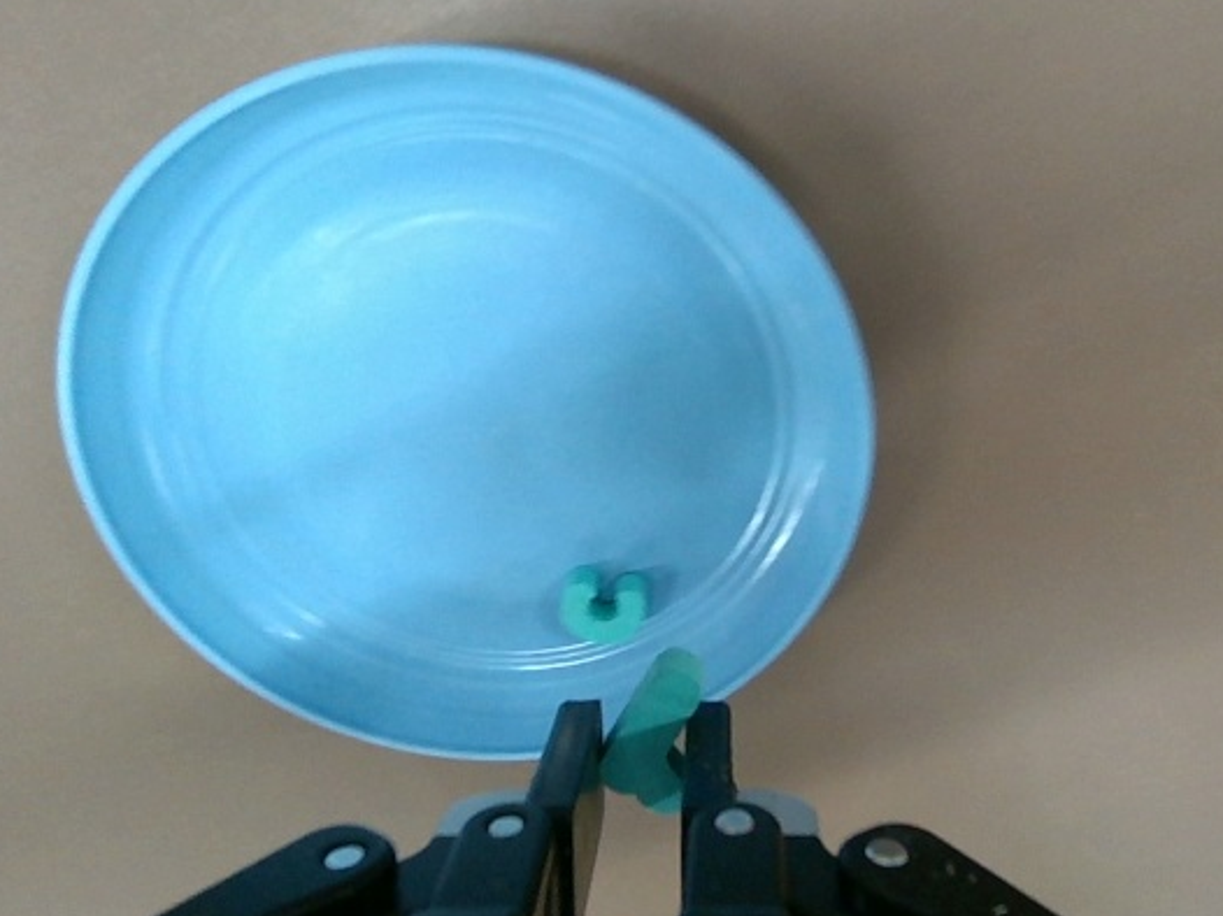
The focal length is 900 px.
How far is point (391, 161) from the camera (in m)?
0.21
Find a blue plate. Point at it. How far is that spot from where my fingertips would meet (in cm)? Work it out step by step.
Where the fingertips would meet: pixel (641, 753), depth ≈ 16.4 cm
Blue plate: pixel (440, 326), depth ≈ 23.1 cm
Forward = object depth - fingertip depth = 23.1 - 16.4 = 6.7 cm
Right of the fingertips ≈ -5.6 cm
Down from the fingertips ≈ -8.4 cm
Total distance = sqrt(forward^2 + right^2 + down^2) = sqrt(6.7^2 + (-5.6)^2 + (-8.4)^2) = 12.1 cm
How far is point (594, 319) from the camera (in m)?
0.23
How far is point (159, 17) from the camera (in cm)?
20.2
